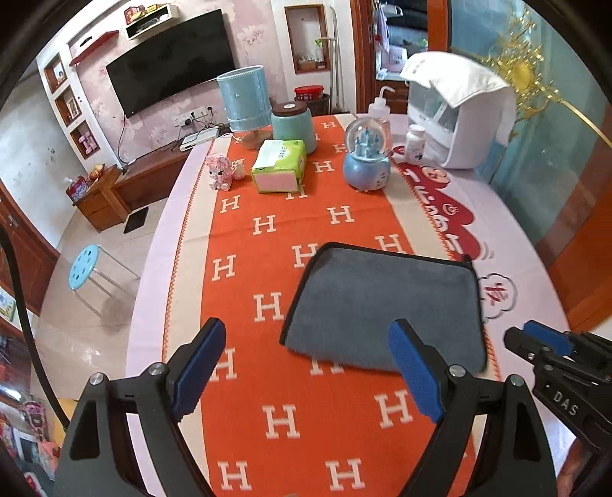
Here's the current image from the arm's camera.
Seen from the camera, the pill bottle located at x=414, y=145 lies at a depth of 48.3 cm.
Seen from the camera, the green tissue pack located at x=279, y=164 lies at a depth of 46.2 cm.
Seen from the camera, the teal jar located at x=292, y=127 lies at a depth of 50.7 cm.
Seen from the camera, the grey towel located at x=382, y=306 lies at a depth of 32.1 cm.
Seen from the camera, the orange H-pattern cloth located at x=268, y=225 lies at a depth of 45.3 cm.
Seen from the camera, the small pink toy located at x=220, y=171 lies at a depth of 50.9 cm.
